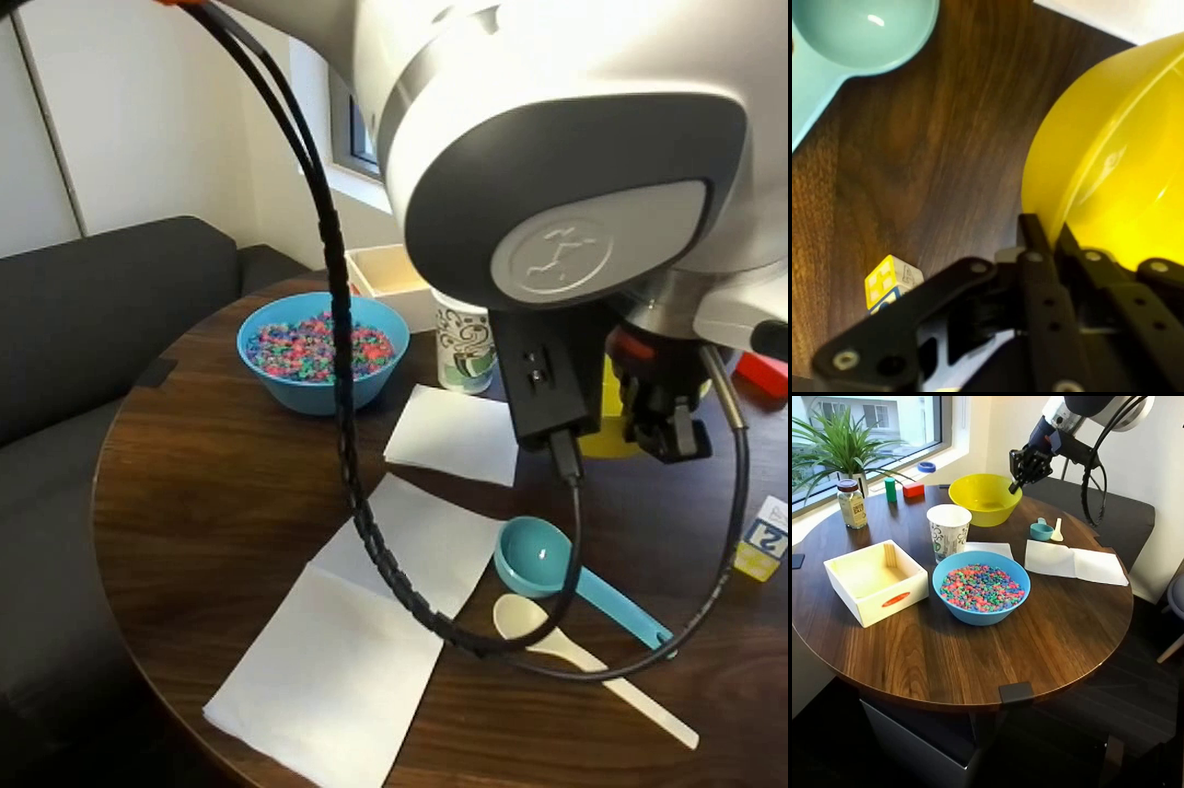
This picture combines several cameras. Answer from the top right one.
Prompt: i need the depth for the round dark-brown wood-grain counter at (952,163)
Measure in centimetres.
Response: 25.6 cm

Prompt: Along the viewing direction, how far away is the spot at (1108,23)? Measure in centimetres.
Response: 24.4 cm

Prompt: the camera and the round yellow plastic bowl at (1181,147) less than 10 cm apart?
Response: no

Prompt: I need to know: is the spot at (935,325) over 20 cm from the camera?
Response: no

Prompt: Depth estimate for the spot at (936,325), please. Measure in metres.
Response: 0.098 m

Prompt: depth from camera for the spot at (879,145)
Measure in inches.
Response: 9.0 in

